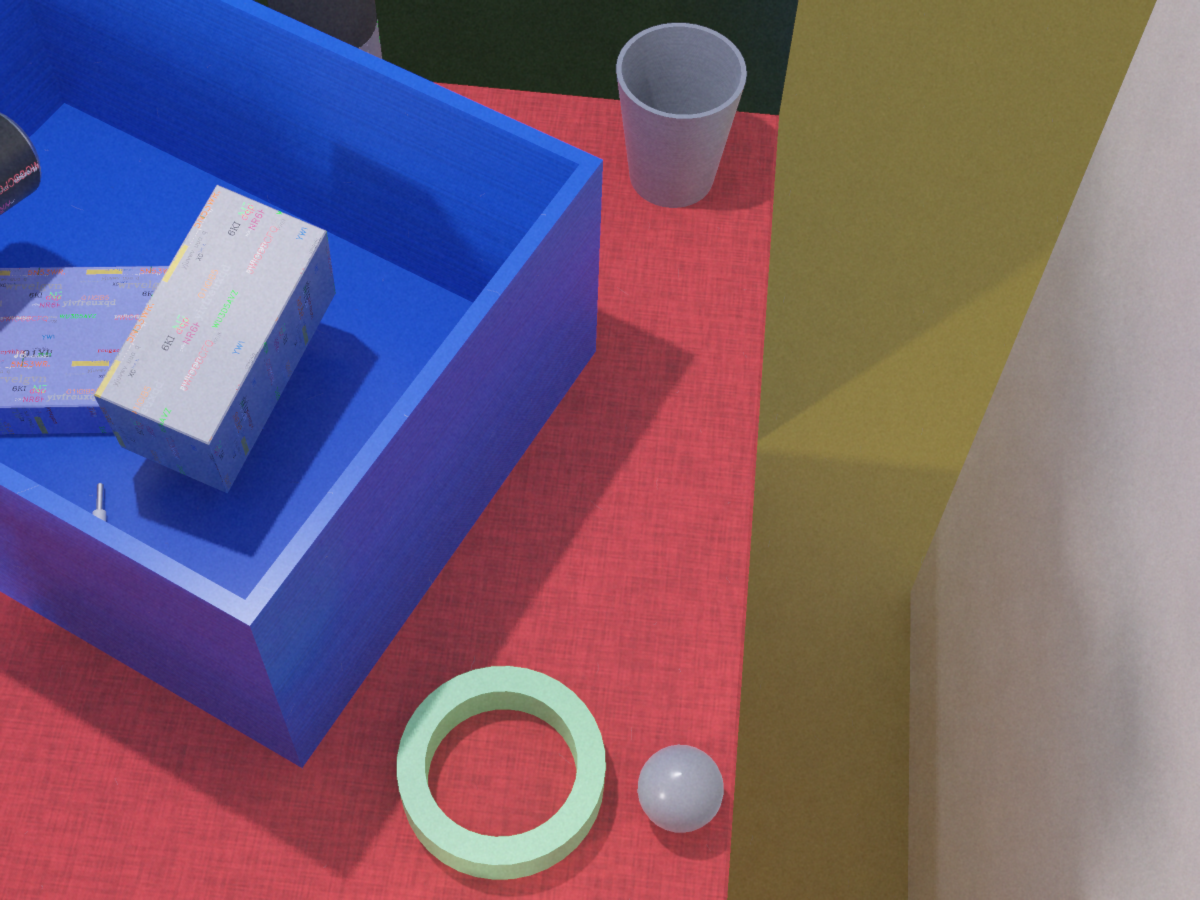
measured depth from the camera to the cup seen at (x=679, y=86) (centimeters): 102.4
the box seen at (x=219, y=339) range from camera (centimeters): 84.4
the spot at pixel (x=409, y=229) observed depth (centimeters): 96.4
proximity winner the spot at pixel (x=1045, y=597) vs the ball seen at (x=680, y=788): ball seen at (x=680, y=788)
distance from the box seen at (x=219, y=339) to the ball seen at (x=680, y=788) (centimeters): 32.5
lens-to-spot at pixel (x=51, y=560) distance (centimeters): 78.2
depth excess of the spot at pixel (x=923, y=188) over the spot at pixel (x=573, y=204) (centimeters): 110.4
